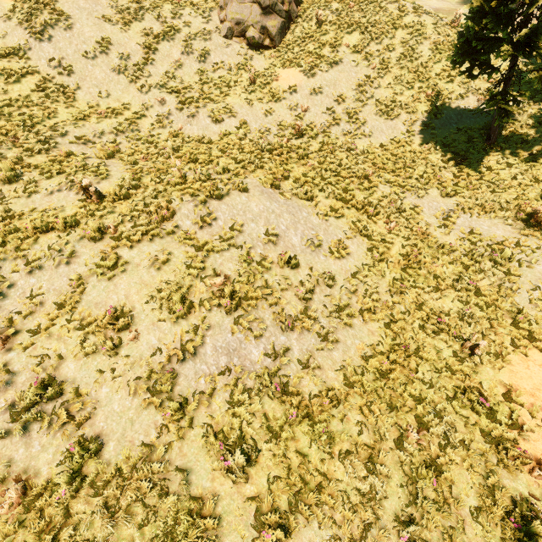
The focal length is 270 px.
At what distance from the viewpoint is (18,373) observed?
5.57 metres

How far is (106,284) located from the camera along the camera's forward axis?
692 cm

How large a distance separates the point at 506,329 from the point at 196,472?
9.06 m

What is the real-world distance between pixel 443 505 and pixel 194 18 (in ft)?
75.3

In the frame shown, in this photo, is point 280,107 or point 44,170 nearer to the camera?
point 44,170

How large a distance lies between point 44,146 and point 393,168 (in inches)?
576

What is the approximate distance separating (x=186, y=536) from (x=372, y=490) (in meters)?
3.35

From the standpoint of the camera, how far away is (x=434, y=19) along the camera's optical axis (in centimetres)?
1622

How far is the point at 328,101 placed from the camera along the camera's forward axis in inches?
564

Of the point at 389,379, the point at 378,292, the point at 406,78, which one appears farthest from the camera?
the point at 406,78

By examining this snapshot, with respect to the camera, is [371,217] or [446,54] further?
[446,54]

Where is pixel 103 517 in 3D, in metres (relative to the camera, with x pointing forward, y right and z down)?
(4.35, -2.68, 3.96)

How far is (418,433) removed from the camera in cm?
604

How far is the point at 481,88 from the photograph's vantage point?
574 inches

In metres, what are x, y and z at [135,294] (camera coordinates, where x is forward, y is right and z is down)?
(6.84, -3.41, 0.59)

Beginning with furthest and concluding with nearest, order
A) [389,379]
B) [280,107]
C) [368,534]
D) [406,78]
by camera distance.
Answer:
[406,78], [280,107], [389,379], [368,534]

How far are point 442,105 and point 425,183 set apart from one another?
5959 mm

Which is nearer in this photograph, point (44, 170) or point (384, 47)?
point (44, 170)

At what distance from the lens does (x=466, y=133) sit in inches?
540

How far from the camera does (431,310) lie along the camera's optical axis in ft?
27.9

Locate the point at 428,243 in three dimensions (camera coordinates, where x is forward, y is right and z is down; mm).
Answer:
(10086, 5847, -1024)

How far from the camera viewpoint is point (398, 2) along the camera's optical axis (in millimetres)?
16359

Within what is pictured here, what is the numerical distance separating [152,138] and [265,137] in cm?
523
